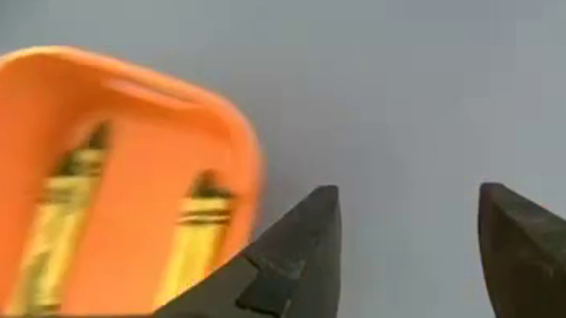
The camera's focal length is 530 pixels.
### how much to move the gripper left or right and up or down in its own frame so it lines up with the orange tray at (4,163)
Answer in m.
left 0.145 / down 0.027

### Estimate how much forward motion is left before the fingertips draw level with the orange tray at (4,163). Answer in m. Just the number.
0.085

